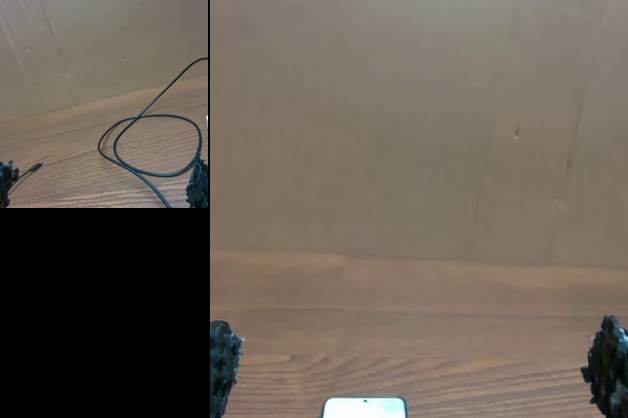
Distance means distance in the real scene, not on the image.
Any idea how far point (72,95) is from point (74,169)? 12.7 inches
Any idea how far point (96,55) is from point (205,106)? 13.4 inches
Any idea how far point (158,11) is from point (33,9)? 14.3 inches
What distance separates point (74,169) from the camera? 14.8 inches
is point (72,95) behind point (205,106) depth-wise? yes
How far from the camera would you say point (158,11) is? 20.8 inches
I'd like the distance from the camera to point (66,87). 25.2 inches
